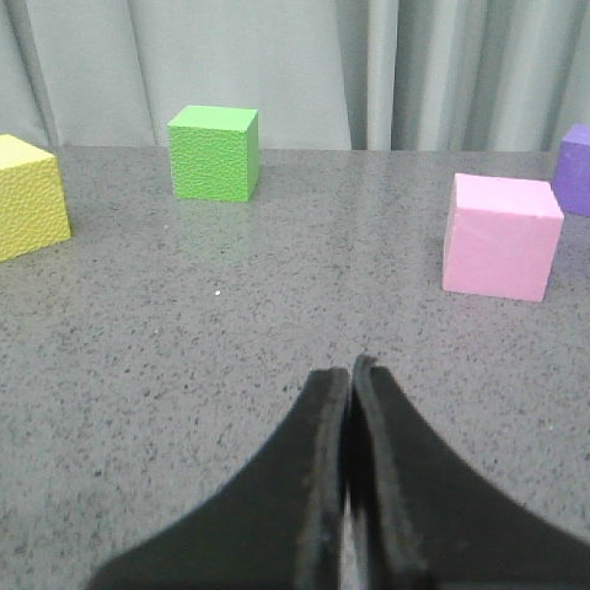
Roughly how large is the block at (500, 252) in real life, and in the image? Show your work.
True span: about 7.9 cm
Edges: (495, 295), (509, 178)
Apparent span = sqrt((509 - 495)^2 + (295 - 178)^2) = 118 px
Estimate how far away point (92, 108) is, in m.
0.570
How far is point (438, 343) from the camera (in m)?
0.335
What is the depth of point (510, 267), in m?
0.369
